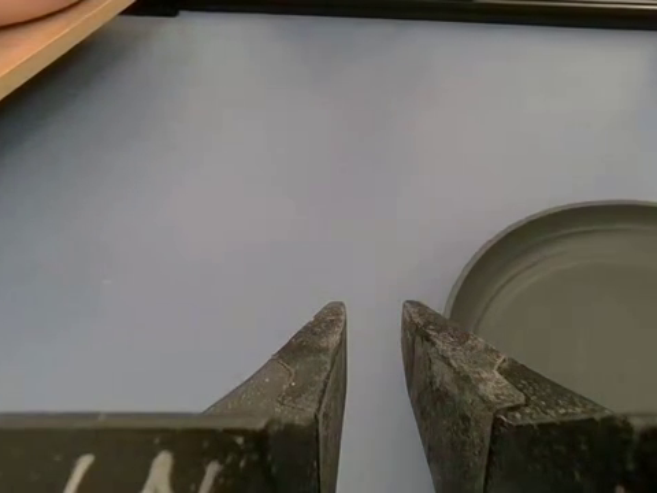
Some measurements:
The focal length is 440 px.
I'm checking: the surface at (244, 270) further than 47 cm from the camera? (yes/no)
No
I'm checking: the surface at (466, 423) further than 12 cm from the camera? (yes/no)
No
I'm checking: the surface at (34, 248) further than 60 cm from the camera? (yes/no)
No
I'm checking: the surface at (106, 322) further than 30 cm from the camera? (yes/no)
No
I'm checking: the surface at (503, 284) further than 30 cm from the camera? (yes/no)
No
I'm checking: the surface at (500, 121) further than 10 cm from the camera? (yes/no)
Yes
